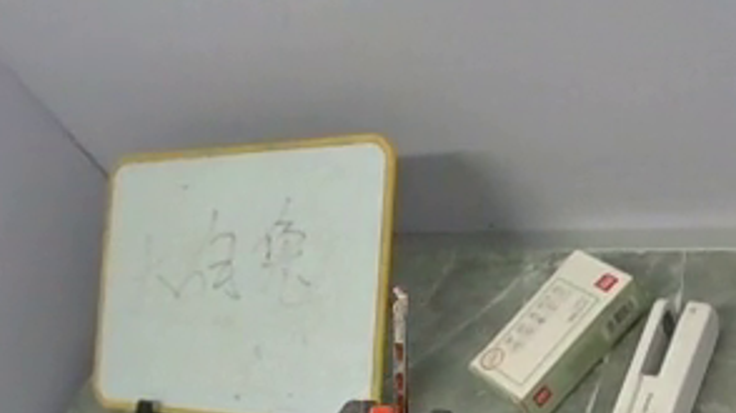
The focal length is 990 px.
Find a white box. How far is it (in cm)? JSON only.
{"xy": [587, 306], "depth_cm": 64.7}
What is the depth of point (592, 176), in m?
0.723
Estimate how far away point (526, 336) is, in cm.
65.4
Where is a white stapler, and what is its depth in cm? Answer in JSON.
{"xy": [669, 361], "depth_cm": 60.2}
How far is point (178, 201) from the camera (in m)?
0.793
